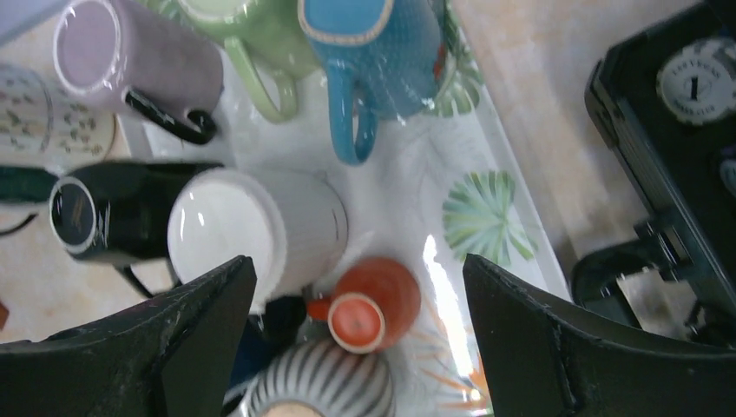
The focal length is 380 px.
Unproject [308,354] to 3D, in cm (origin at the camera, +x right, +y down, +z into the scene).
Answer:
(-4.0, 9.5, 25.0)

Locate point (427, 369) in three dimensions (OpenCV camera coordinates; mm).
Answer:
(45, 120, 283)

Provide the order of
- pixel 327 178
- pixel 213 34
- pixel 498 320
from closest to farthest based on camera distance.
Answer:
pixel 498 320 → pixel 213 34 → pixel 327 178

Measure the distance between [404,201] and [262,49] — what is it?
0.470 ft

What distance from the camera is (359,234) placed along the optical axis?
0.964ft

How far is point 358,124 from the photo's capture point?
24.3 centimetres

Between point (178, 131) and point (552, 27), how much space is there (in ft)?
0.910

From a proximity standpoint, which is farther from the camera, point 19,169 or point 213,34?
point 19,169

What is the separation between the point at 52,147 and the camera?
328mm

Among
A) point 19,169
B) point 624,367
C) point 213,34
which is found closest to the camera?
point 624,367

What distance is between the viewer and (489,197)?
0.264m

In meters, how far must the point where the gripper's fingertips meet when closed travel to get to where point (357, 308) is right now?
0.098

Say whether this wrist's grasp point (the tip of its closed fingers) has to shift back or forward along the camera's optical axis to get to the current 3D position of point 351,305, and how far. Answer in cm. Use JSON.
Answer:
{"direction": "forward", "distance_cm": 8.9}

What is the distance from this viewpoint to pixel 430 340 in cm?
28.1

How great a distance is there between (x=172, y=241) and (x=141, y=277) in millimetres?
189

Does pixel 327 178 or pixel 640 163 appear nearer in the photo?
pixel 640 163

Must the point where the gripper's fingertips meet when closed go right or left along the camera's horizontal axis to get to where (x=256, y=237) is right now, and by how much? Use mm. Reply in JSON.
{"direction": "left", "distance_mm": 58}

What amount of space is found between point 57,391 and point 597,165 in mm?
282

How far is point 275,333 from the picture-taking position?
0.255 metres

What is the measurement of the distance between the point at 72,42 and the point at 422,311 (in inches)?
12.67

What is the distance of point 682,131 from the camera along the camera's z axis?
7.33 inches

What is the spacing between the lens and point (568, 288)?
0.240 metres

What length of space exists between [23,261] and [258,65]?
1.295ft

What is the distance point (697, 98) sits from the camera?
185 mm

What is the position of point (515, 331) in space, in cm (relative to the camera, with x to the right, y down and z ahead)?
(3.9, 3.2, 9.9)

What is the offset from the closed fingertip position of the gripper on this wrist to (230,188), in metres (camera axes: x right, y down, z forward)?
(-0.074, -0.033, 0.063)
